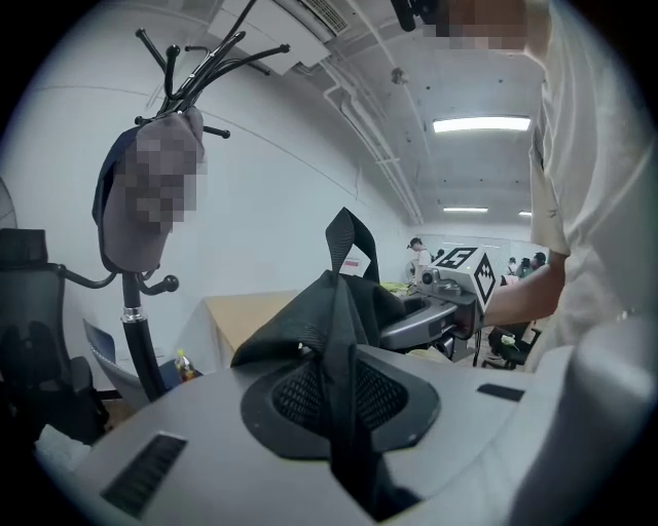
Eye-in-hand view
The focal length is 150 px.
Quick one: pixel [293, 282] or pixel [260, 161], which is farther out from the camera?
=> pixel [293, 282]
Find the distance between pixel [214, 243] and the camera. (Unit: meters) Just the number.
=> 0.992
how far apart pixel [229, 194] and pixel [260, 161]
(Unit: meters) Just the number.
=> 0.430
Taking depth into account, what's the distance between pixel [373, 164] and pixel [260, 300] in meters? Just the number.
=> 3.168
